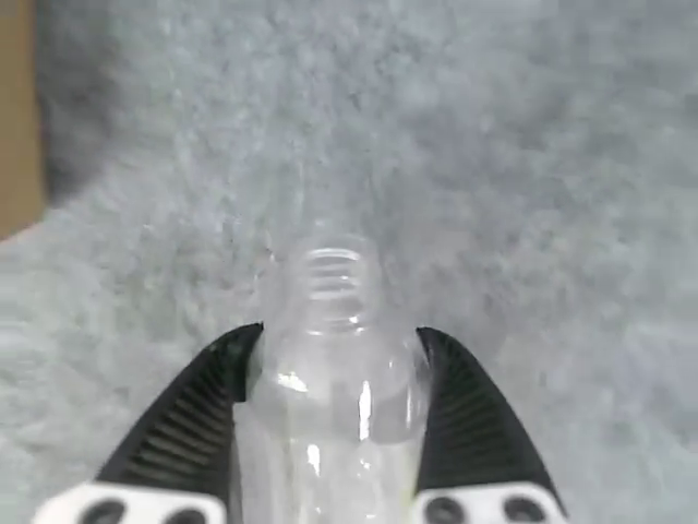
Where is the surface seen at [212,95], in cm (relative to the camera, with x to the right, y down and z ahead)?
(-4.1, -4.7, 14.0)

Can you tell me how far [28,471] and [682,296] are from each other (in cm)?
25.0

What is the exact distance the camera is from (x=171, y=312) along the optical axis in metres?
0.167

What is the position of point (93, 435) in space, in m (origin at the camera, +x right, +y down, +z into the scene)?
(-0.100, 0.065, 0.186)

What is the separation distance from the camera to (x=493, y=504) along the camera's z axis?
7.6 centimetres

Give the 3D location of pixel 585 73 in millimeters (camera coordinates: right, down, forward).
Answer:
(63, -53, 137)

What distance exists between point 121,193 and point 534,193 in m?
0.126

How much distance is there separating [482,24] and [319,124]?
0.170ft

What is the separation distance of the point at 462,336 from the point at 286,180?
0.080 m

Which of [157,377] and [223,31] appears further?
[157,377]

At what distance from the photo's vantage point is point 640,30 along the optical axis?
133 mm

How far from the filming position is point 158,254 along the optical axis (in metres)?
0.159

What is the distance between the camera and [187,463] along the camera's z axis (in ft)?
0.279

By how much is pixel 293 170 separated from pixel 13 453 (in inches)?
6.21

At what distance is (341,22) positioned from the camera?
0.434ft

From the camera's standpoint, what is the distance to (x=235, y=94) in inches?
5.49

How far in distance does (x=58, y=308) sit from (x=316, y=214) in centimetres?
9.4

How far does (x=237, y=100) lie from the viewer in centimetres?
14.0

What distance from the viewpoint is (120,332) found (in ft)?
0.556
